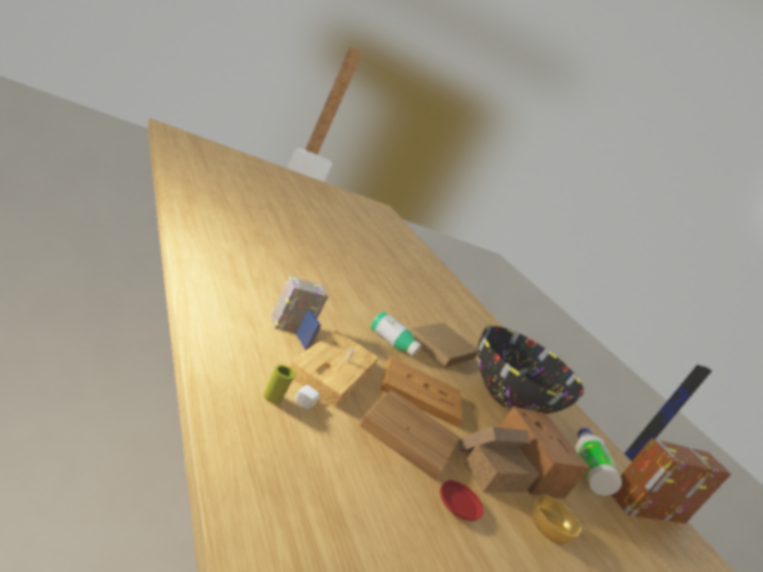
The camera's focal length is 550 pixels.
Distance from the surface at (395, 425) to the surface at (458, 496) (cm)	14
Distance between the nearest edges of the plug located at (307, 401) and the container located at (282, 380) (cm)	2
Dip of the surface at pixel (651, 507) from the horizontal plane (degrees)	90
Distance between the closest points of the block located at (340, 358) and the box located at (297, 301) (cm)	3
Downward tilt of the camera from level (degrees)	20
